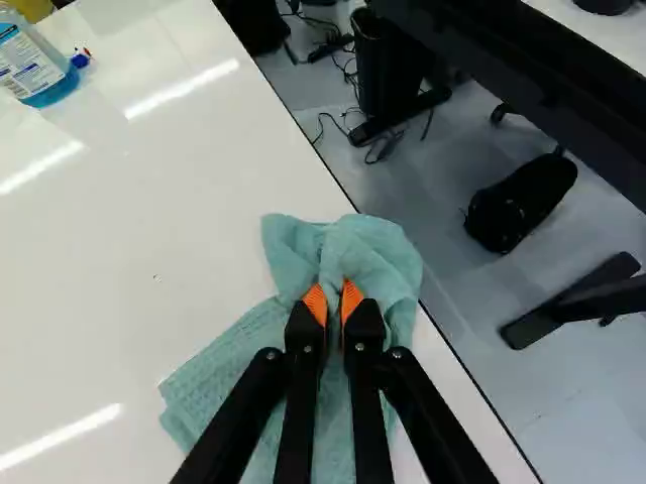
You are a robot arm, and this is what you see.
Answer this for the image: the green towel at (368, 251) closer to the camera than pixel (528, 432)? Yes.
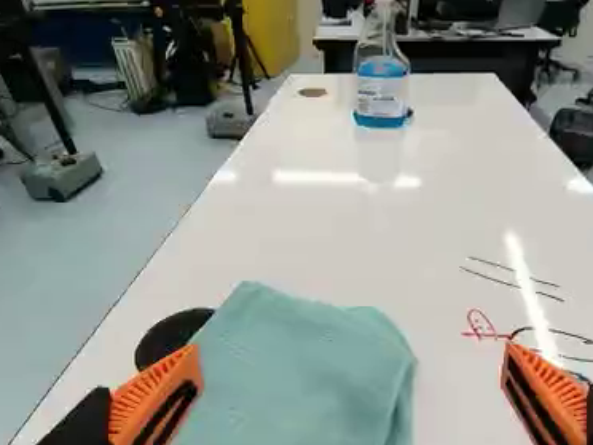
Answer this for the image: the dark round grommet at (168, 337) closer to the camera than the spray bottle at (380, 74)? Yes.
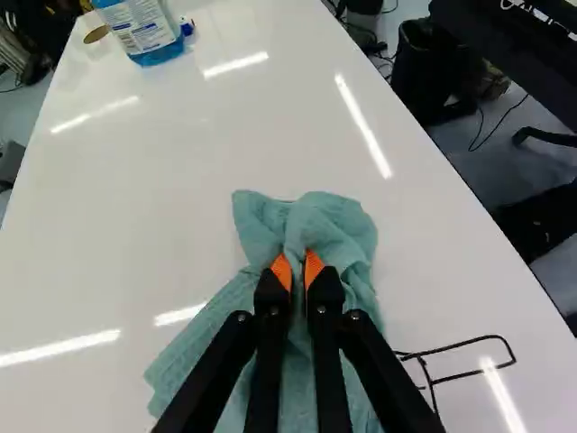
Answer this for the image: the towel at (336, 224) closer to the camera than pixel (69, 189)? Yes.
